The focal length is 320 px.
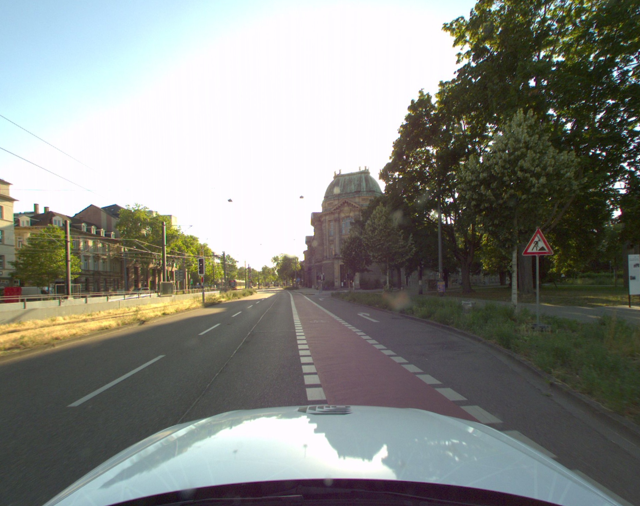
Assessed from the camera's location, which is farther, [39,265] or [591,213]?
[39,265]

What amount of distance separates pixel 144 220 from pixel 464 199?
79732 mm

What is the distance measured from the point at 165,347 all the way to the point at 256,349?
7.52 ft

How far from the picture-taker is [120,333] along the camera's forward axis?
10.2 m

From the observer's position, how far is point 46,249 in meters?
43.4

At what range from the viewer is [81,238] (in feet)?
214

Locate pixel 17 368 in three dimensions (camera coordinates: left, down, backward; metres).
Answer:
(5.59, 2.10, -5.80)

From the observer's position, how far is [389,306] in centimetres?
1782

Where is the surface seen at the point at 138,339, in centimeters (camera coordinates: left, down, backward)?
(512, 241, -892)

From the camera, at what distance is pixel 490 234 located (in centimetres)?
1093

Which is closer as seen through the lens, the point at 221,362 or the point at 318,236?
the point at 221,362

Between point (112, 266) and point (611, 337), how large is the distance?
88.2 metres

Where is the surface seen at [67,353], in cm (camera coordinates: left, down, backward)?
(572, 224, -713)

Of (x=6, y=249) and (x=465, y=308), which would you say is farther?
(x=6, y=249)

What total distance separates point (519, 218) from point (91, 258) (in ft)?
259

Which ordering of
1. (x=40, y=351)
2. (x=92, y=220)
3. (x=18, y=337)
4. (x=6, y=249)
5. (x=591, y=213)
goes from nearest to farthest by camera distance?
(x=40, y=351) → (x=18, y=337) → (x=591, y=213) → (x=6, y=249) → (x=92, y=220)

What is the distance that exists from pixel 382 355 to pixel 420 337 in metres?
2.77

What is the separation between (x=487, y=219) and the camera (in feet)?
35.4

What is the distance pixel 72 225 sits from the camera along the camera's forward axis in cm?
6562

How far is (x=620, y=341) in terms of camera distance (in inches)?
228

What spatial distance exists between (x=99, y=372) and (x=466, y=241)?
3016cm

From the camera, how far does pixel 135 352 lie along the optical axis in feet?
23.5

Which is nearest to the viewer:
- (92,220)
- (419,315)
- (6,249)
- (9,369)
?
(9,369)
